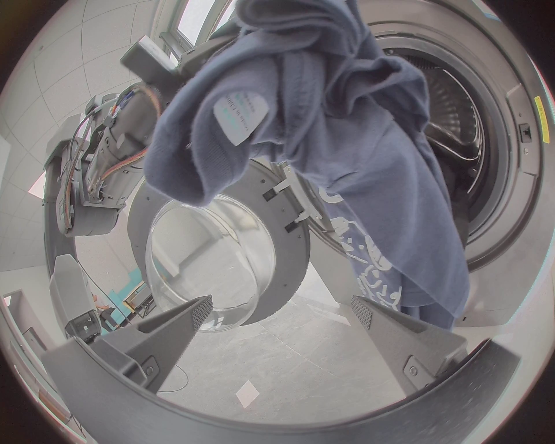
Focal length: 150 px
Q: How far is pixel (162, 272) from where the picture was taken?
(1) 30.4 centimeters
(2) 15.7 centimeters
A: (1) 30.4 centimeters
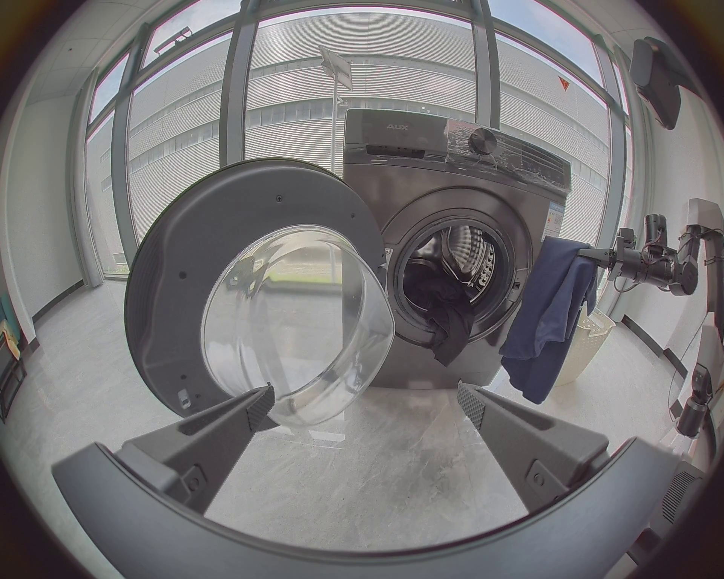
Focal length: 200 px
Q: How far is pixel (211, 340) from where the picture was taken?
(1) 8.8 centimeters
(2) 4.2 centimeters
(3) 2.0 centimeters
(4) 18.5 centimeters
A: (4) 18.5 centimeters
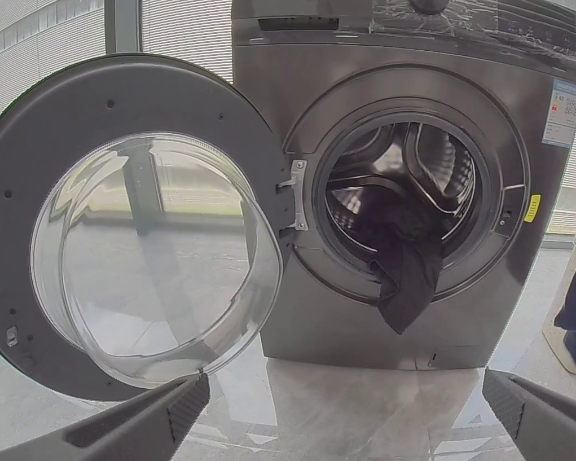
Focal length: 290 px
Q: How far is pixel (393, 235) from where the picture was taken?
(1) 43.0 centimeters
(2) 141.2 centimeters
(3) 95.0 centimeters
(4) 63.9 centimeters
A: (4) 63.9 centimeters
